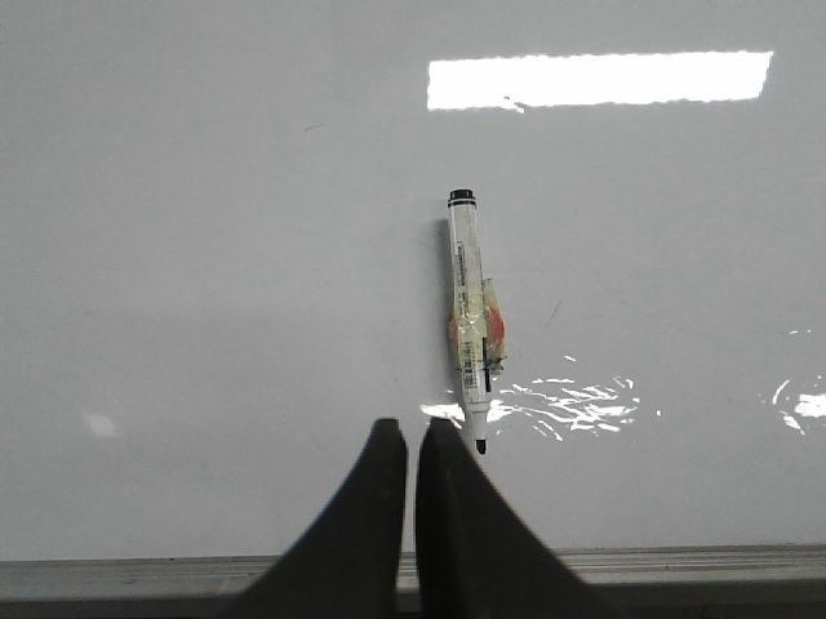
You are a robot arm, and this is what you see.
Input: Along the gripper's pointing direction, how far is the fingertip plane from the white marker near (469,297)?
Output: 20.7 centimeters
Input: Which way should I jog the tool to line it up with the white marker near (469,297), left or right?
Output: right
